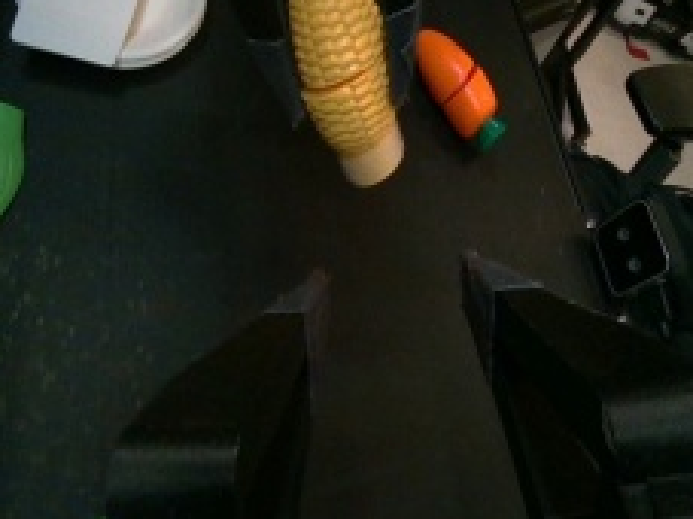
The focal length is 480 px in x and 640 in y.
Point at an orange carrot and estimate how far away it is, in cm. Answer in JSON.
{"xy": [454, 83], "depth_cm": 33.6}
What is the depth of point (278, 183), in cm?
27.9
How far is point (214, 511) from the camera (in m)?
0.068
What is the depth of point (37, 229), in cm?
21.6
